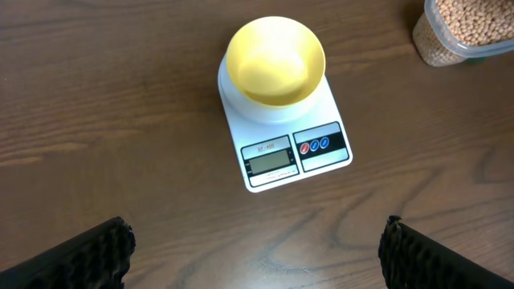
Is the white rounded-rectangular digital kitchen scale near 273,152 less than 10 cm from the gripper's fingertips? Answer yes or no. No.
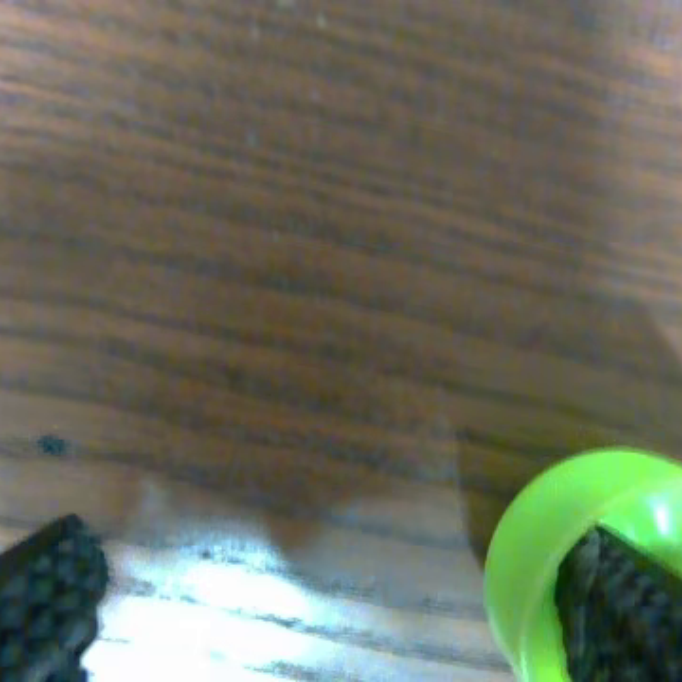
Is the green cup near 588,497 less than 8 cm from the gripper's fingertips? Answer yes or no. Yes.
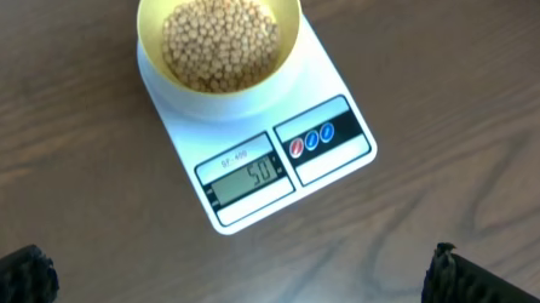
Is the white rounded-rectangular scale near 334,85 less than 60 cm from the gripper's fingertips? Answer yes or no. Yes.
